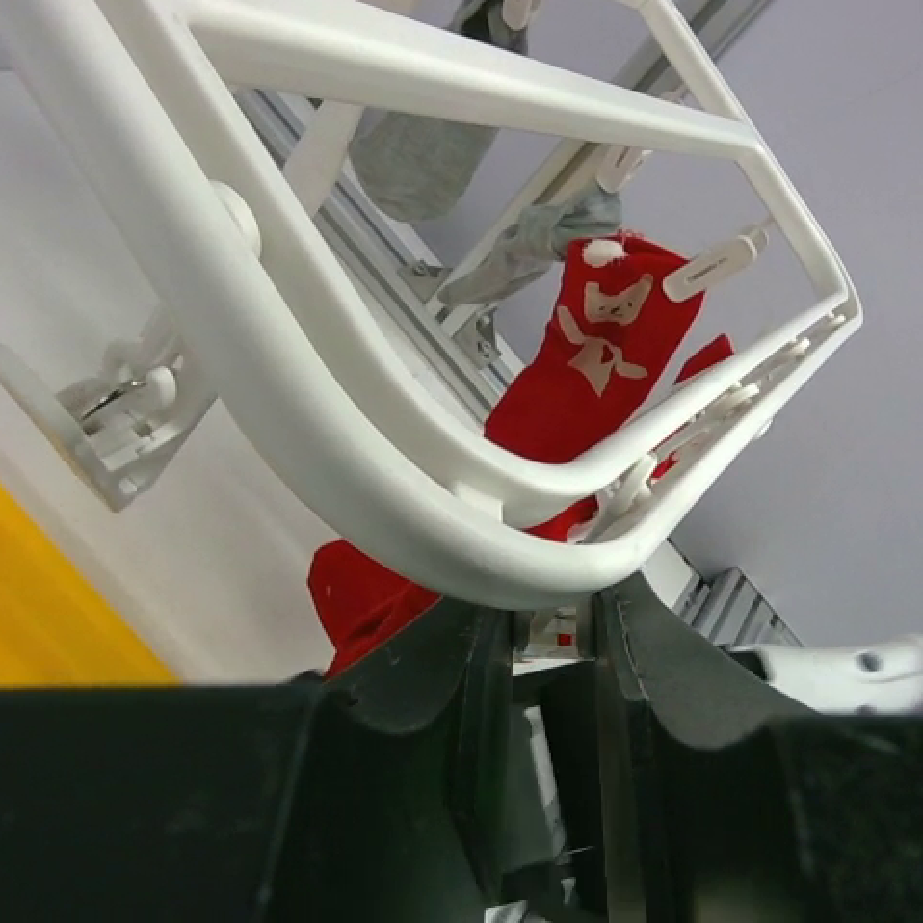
Query: Operator check: the yellow tray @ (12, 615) left or right of TCP?
Result: Left
Query: How far forward must the end effector still travel before its fingertips draw level with the yellow tray (mm)?
Result: Roughly 114 millimetres
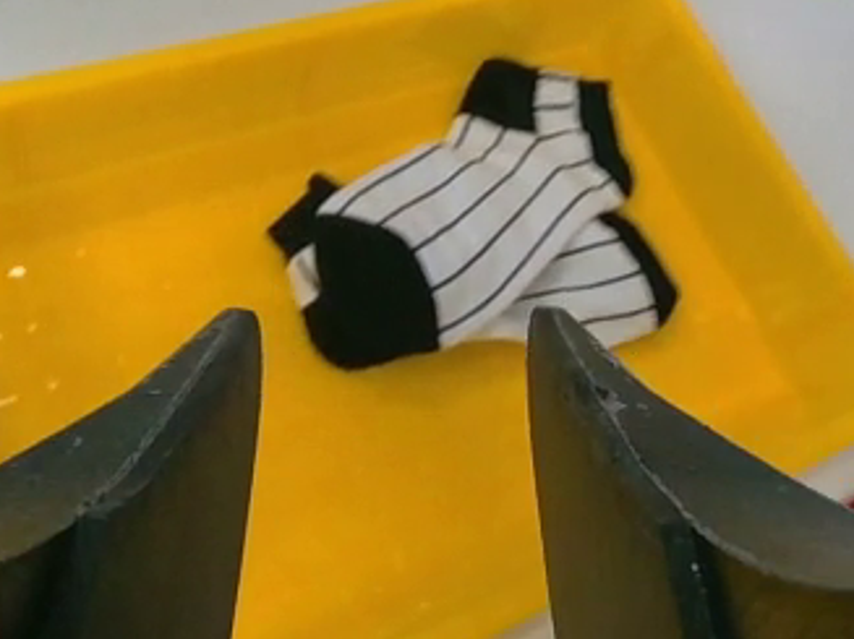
Query: Operator check: the yellow tray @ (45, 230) left or right of TCP?
Result: Left
Query: How far forward must the end effector still travel before its fingertips draw level with the yellow tray (mm)?
Result: Roughly 174 millimetres
